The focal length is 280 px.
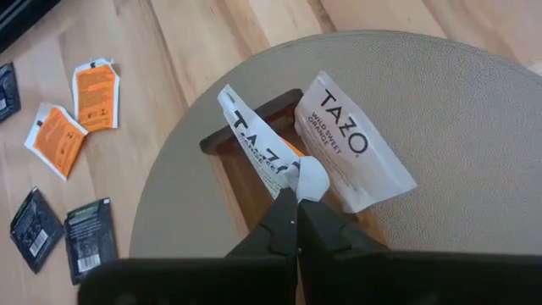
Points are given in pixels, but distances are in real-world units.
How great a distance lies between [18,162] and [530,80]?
507 mm

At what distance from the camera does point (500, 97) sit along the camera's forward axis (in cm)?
17.5

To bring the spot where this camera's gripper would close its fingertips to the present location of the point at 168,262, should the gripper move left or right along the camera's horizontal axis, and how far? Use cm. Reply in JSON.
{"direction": "left", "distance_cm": 2.3}

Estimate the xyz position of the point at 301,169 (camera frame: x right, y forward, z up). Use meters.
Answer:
(0.015, 0.119, -0.006)

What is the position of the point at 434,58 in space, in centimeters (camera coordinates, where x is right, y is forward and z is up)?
(11.5, 18.9, 6.6)

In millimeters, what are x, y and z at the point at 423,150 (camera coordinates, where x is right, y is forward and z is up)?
(106, 186, 3)

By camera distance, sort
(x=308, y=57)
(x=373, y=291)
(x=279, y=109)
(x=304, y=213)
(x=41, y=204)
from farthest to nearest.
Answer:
(x=41, y=204) → (x=308, y=57) → (x=279, y=109) → (x=304, y=213) → (x=373, y=291)

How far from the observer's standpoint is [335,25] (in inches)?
8.60

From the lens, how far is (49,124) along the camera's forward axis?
1.043 feet

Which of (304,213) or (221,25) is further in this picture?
(221,25)

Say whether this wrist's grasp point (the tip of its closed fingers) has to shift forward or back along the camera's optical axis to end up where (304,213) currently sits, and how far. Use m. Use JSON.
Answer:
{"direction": "back", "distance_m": 0.026}

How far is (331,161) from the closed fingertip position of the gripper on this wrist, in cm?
4.4

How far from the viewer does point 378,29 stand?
204 millimetres

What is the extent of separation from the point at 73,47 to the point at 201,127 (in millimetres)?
216

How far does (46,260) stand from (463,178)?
40.8cm

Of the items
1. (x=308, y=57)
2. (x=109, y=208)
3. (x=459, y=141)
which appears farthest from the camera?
(x=109, y=208)

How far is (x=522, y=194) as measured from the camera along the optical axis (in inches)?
6.53

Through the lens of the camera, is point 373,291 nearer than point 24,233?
Yes

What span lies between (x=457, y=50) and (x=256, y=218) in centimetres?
17.7

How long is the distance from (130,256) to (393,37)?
29.6cm

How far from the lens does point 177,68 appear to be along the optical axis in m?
0.268

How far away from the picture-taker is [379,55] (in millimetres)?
201

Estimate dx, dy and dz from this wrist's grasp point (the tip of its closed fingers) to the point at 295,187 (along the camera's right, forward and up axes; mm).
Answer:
(1, 8, 4)

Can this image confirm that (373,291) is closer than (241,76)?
Yes

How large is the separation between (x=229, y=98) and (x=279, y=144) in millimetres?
38

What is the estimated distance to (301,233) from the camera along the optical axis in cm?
8.4

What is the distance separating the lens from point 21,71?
14.01 inches
